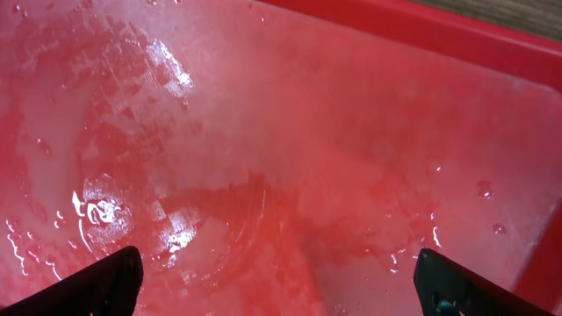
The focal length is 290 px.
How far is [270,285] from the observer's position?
7.19 inches

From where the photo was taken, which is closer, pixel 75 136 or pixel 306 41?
pixel 306 41

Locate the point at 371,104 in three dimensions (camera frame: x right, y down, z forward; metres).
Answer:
(0.052, -0.029, 0.159)

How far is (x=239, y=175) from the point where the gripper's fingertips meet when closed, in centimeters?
8.9

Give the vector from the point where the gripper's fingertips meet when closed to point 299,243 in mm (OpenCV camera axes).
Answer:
(13, 19, 81)

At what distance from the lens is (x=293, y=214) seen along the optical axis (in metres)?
0.175

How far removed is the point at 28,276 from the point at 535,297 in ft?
1.094

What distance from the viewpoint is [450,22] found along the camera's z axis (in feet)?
0.455

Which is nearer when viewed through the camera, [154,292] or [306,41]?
[306,41]

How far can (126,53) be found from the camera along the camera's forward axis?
181mm

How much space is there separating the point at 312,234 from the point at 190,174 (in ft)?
0.280

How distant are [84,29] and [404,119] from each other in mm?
207

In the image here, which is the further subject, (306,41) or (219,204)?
(219,204)

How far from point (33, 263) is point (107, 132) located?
122 millimetres

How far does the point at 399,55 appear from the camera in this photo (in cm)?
15.4

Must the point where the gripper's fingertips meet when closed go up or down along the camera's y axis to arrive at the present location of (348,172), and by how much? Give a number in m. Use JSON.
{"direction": "up", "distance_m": 0.026}

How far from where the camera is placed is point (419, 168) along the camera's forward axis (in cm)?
15.9

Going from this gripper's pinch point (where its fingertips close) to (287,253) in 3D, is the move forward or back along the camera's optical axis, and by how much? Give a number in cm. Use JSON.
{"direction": "forward", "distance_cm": 8.4}

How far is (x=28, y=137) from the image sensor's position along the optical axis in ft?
0.658

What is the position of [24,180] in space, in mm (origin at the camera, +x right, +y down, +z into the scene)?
(-185, 17, 205)

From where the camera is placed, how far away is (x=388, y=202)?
16.4 centimetres

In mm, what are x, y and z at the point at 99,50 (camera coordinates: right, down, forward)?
(-116, -69, 183)

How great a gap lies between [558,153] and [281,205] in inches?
5.90

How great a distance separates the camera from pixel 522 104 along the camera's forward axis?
0.147m

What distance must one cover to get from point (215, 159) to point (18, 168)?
0.497 ft
